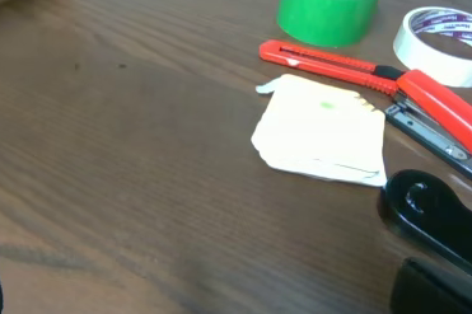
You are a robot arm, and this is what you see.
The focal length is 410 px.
- If you stood opposite the camera facing the lens, which side is the red cutter on, left or right?
- Left.
- In a horizontally flipped copy of this photo, is the red cutter to the left or right of the green tape roll?
- Left.
- Suppose the image is a map with north at the bottom. Is the red cutter north of the green tape roll?
- Yes.
- Sweeping your eyes across from the right edge, would the green tape roll be seen before or after the midpoint?
- Before.
